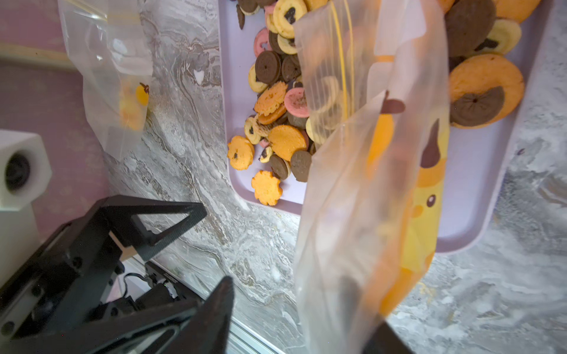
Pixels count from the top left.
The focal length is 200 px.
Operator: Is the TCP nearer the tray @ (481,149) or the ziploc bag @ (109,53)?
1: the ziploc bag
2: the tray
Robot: 2
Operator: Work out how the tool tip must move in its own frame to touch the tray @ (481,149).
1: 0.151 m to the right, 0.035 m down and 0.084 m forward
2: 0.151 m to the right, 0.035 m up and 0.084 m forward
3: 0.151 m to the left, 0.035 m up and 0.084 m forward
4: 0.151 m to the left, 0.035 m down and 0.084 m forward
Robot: 2
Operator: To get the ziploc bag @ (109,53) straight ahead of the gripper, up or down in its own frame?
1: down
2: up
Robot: 2
